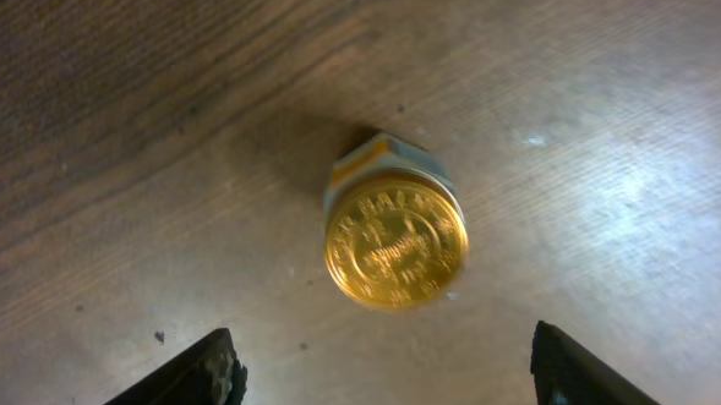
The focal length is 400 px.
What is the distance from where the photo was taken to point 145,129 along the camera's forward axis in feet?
0.486

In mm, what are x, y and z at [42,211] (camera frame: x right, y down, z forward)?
(-129, 3, 162)

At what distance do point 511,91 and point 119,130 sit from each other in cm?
14.4

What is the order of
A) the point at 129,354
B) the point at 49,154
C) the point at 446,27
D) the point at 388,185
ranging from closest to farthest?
the point at 388,185 < the point at 446,27 < the point at 49,154 < the point at 129,354

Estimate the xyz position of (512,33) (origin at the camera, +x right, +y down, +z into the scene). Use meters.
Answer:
(0.051, -0.057, 0.133)

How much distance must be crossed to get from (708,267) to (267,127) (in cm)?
19.1

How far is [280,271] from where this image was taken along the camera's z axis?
170mm

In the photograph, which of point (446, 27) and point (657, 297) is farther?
point (657, 297)

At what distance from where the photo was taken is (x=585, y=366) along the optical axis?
2.83 inches

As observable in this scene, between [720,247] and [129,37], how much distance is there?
0.794ft

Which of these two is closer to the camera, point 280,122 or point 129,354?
point 280,122

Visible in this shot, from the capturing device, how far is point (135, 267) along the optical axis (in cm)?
17.1

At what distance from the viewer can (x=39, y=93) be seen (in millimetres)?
144

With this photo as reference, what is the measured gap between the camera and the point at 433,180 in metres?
0.105

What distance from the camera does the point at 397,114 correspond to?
144 millimetres

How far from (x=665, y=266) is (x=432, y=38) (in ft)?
0.450

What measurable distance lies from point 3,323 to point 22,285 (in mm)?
26

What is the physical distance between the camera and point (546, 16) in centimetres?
13.0

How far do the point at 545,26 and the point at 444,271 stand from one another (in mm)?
90

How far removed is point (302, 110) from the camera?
0.473ft

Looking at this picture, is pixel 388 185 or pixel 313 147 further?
pixel 313 147

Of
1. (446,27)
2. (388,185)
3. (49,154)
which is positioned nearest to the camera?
(388,185)

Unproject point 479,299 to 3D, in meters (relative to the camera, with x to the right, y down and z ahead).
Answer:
(0.052, 0.042, 0.173)
